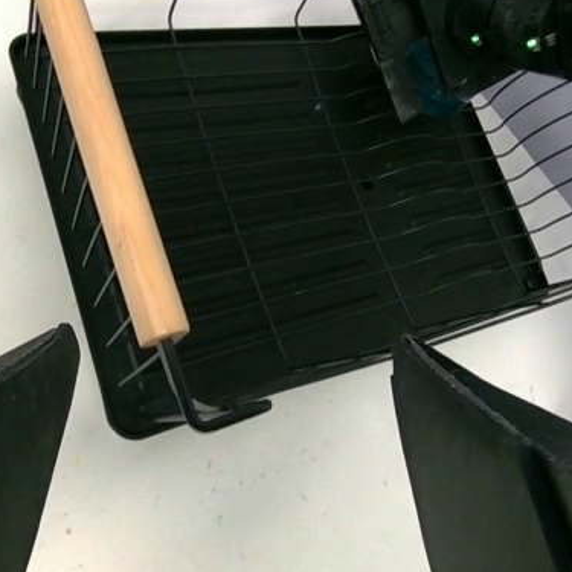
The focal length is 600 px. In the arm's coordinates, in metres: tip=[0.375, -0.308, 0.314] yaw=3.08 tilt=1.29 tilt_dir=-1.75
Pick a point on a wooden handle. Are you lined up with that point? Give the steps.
Wooden handle: pixel (159, 318)
Going straight down, the gripper lands at: (165, 393)
Error right in the picture ≈ -0.006 m
Error up in the picture ≈ 0.023 m
Picture right, in the arm's axes = (cos(yaw), sin(yaw)) = (cos(3.08), sin(3.08)) = (-0.998, 0.062)
Picture up, in the arm's axes = (-sin(yaw), cos(yaw)) = (-0.062, -0.998)
Move = error right × picture right + error up × picture up = -0.006 × (-0.998, 0.062) + 0.023 × (-0.062, -0.998) = (0.005, -0.023) m
Target = tip + move = (0.375, -0.308) + (0.005, -0.023) = (0.380, -0.331) m
Distance to move = √(0.005² + (-0.023)²) = 0.024 m
Lined up (within 0.02 m)? 0.024 ≥ 0.02, so no
